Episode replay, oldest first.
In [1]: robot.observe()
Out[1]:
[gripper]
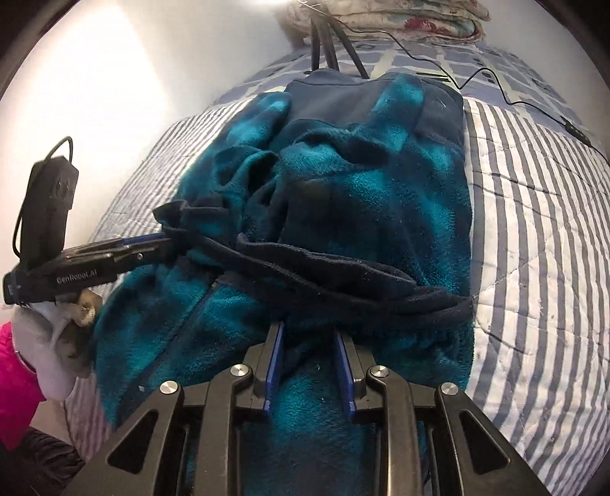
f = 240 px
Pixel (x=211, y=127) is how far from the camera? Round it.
I'd say 36 cm.
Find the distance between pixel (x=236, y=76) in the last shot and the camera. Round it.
Around 52 cm.
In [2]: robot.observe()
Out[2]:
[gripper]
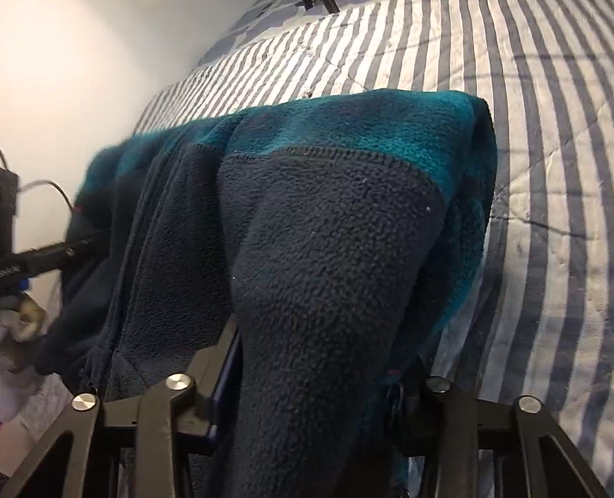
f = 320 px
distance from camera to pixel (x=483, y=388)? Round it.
13 cm from the camera.
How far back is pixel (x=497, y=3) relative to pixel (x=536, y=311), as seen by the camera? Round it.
Something like 9 cm.
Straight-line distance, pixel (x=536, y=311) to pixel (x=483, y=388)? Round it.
It's about 4 cm.
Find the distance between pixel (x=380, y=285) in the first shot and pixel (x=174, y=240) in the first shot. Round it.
My estimate is 15 cm.
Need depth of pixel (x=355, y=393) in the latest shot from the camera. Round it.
Approximately 6 cm.
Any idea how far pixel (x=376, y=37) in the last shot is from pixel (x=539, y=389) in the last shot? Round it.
Somewhere around 34 cm.
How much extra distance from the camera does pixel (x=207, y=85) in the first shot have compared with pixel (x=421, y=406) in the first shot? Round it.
Pixel (x=207, y=85) in the first shot is 42 cm farther back.
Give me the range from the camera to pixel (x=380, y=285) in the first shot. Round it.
Looks like 10 cm.
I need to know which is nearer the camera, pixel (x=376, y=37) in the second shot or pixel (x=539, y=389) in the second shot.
pixel (x=539, y=389) in the second shot
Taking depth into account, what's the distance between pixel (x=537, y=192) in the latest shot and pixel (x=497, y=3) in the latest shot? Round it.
roughly 24 cm
